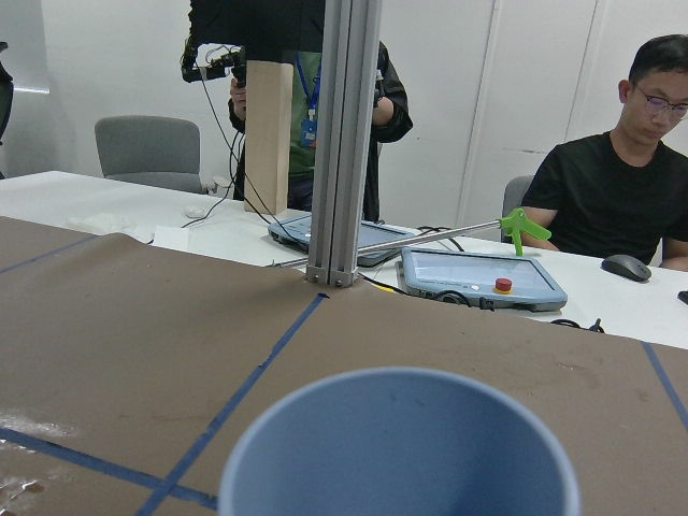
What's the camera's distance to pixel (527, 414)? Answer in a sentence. Seen from the camera, pixel (527, 414) lies at a depth of 0.149 metres.
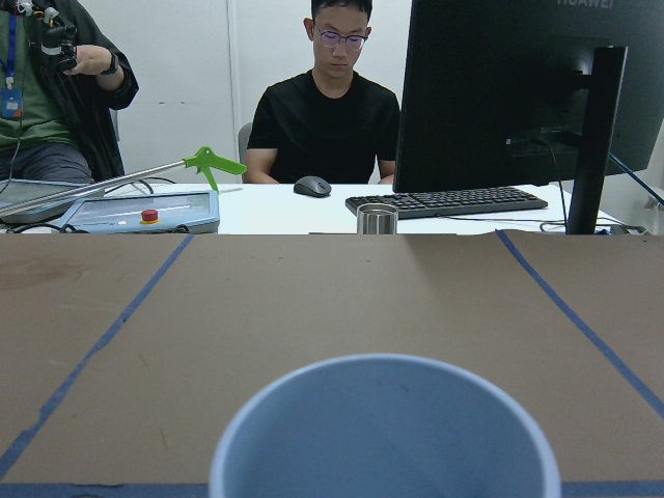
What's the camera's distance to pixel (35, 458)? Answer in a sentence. Seen from the camera, pixel (35, 458) lies at a depth of 0.273 metres.
